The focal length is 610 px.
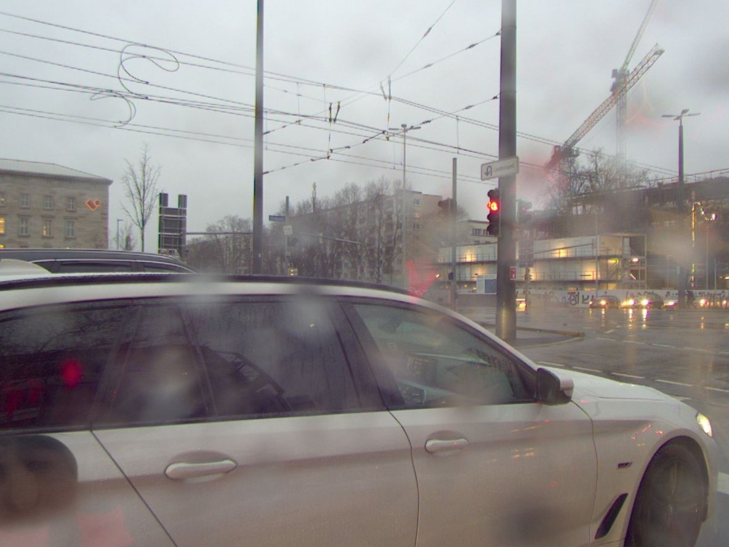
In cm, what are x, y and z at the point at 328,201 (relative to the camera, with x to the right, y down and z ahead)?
(-141, -264, 2335)

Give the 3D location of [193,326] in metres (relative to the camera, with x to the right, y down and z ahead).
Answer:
(-0.61, 0.18, 2.11)

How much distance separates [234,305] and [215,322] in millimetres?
93

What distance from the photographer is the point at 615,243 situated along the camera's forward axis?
74.4 metres

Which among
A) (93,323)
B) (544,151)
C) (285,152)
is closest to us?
(93,323)

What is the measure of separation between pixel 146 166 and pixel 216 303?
2167cm

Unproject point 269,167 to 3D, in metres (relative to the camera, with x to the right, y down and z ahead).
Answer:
(-3.85, -4.14, 24.43)

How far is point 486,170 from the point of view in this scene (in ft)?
49.7

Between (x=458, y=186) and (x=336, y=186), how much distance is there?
28.3 ft

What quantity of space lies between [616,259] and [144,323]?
275 feet

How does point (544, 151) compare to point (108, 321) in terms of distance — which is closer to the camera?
point (108, 321)

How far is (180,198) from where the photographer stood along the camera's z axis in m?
41.8

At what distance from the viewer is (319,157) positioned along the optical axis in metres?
23.1

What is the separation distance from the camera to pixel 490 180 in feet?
49.5

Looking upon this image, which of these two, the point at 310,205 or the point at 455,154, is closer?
the point at 455,154

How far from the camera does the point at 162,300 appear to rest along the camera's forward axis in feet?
6.71

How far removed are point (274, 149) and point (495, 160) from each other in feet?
34.4

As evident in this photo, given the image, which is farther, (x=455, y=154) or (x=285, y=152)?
(x=285, y=152)

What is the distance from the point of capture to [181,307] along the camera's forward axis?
6.82 feet

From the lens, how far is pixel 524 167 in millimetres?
14697

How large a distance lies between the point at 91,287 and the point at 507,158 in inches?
544

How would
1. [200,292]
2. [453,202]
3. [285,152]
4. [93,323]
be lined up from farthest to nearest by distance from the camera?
[285,152] > [453,202] > [200,292] > [93,323]

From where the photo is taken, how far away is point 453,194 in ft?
52.5
